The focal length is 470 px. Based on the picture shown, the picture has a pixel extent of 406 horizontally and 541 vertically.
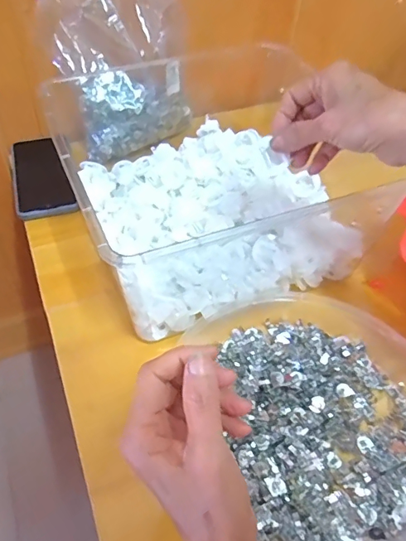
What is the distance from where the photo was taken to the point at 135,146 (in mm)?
645

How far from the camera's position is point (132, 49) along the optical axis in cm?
56.6

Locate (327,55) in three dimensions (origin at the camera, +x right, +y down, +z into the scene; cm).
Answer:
(21.2, -36.6, 82.0)

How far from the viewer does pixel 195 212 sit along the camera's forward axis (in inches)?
21.35

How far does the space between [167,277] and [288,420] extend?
0.585 ft

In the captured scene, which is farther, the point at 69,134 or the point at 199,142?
the point at 69,134

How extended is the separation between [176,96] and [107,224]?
0.25m

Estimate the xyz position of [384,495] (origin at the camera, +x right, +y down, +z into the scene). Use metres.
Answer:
(0.141, 0.175, 0.363)

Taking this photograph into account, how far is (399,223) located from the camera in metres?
0.51

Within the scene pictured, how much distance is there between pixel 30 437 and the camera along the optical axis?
899 mm

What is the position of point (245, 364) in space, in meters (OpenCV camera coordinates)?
(0.039, 0.087, 0.430)

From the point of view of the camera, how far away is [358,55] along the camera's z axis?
82.7 cm

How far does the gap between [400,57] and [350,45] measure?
107 millimetres

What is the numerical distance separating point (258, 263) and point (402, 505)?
0.809ft

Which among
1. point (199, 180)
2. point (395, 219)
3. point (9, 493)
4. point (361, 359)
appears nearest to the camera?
point (361, 359)

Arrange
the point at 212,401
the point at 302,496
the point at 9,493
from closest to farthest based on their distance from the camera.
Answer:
the point at 212,401
the point at 302,496
the point at 9,493

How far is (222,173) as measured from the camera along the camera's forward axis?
0.58 meters

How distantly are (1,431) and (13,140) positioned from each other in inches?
23.37

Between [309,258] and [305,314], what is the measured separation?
2.23 inches

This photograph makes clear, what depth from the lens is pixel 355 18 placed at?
2.557ft

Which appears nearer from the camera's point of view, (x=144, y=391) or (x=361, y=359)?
(x=144, y=391)

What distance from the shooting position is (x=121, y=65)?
0.58 metres

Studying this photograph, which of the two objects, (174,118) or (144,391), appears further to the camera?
(174,118)
